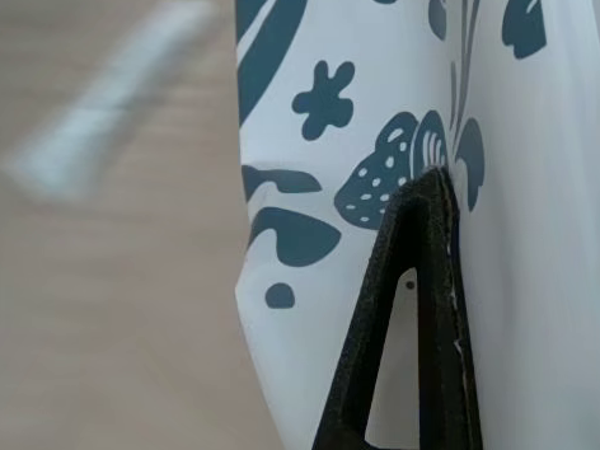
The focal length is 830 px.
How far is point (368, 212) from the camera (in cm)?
15.5
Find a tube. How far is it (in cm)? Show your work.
Location: (107, 108)
Edge pixels: (28, 195), (218, 5)
Span in the image = sqrt((218 - 28)^2 + (195 - 5)^2) = 269 px
Real span ≈ 8.3 cm
Depth = focal length * real span / span in the image = 830 * 8.3 / 269 = 25.6 cm
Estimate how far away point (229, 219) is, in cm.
22.8
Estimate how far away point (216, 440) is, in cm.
20.5
